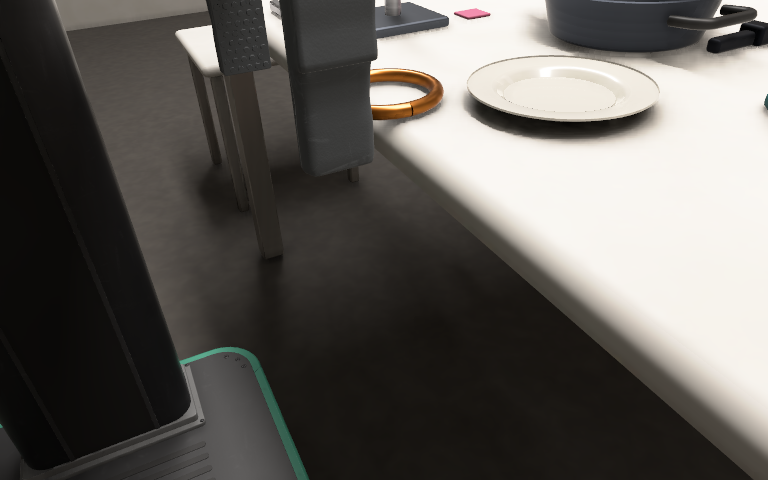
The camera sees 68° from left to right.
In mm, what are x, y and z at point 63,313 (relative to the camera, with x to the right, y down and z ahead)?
(-382, 88, 686)

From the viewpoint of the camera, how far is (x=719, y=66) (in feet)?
1.730

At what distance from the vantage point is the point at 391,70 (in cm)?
52.1

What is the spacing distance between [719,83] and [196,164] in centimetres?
195.0

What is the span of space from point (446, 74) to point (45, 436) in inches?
27.24

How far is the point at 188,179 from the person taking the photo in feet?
6.780

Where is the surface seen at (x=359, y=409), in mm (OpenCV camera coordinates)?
(-51, 351, 1190)

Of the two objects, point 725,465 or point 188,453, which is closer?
point 188,453

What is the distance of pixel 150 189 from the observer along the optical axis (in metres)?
2.016

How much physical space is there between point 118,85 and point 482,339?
8.172 ft

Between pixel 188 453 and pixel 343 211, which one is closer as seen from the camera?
pixel 188 453

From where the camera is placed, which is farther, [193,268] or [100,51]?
[100,51]

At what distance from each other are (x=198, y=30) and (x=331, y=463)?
1460 mm

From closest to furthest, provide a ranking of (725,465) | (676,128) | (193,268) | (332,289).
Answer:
(676,128) → (725,465) → (332,289) → (193,268)

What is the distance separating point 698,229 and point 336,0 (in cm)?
24.8

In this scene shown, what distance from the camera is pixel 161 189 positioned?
2.013 meters

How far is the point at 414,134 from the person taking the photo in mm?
436

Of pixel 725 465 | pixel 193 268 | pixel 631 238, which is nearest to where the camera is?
pixel 631 238

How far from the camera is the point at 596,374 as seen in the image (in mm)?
1241

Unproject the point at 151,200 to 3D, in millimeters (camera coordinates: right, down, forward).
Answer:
(-789, -134, 1951)

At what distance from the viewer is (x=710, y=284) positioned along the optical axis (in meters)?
0.276

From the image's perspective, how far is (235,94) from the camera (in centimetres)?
136.5

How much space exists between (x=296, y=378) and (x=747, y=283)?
3.594ft
